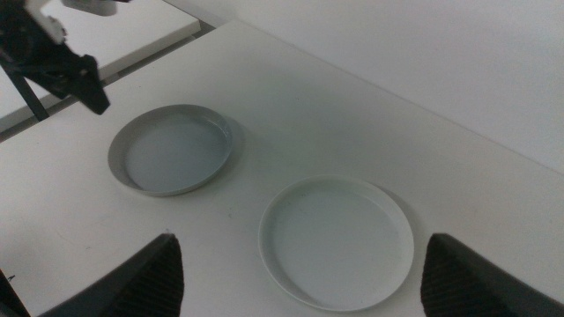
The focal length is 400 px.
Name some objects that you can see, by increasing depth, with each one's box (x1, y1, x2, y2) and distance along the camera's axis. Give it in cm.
white plate: [259, 175, 414, 312], 49.5 cm
white plate: [108, 105, 232, 196], 61.3 cm

